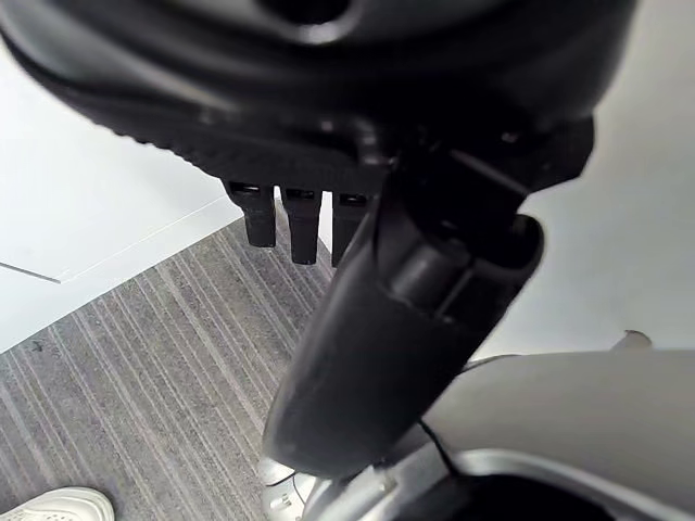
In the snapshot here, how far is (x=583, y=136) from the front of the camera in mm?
58

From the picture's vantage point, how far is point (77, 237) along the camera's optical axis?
490 millimetres

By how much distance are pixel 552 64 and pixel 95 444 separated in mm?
838

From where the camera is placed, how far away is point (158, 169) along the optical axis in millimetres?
471

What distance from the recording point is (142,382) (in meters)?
0.634

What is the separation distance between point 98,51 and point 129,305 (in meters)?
0.761

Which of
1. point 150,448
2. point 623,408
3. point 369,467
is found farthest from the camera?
point 150,448

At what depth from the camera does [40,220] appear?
42.7 cm

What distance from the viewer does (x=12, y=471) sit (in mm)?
584

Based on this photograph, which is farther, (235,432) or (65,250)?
(235,432)

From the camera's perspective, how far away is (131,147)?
16.31 inches

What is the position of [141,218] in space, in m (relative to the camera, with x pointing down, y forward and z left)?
(-0.089, 0.537, 0.359)

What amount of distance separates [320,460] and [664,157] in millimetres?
125

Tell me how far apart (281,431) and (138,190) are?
0.534m

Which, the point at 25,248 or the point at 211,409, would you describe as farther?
the point at 211,409

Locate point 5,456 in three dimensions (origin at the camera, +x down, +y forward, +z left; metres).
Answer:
(0.336, 0.589, 0.656)

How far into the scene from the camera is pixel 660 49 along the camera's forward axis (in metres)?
0.075

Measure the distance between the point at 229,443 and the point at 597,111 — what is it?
0.715m

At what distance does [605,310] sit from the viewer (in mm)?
158

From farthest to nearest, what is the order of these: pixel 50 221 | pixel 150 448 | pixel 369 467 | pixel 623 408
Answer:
pixel 150 448, pixel 50 221, pixel 369 467, pixel 623 408

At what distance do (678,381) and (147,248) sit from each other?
721mm

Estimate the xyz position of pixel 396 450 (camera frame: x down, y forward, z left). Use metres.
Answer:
(0.039, 0.072, -0.007)

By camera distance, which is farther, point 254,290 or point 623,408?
point 254,290
